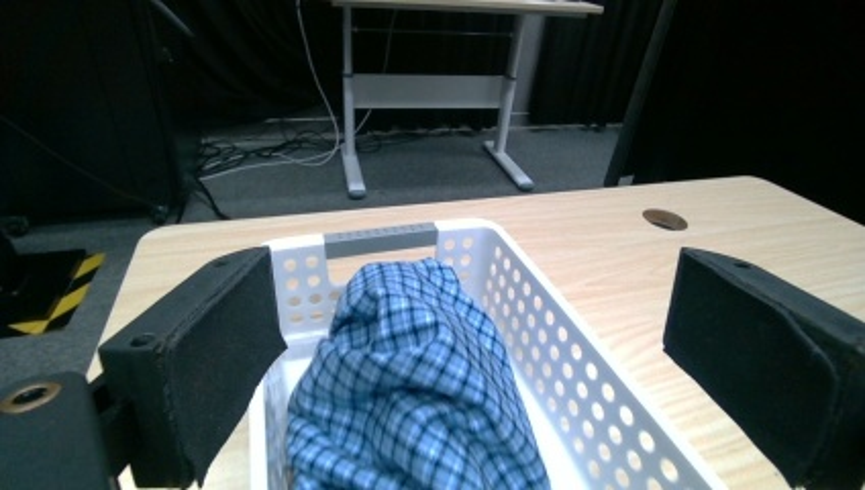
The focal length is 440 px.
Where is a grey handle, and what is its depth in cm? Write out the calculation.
Location: (347, 243)
Endpoints: (325, 246), (438, 234)
Size in pixels = sqrt((438 - 325)^2 + (246 - 234)^2) = 114 px
True size: about 8.0 cm
Depth = focal length * true size / size in pixels = 440 * 8.0 / 114 = 30.9 cm
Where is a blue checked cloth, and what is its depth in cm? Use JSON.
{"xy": [409, 421], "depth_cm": 18.9}
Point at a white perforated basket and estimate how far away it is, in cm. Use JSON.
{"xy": [611, 446], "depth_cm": 22.4}
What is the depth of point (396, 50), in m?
2.016
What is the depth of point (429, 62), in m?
2.084
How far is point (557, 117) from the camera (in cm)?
273.9
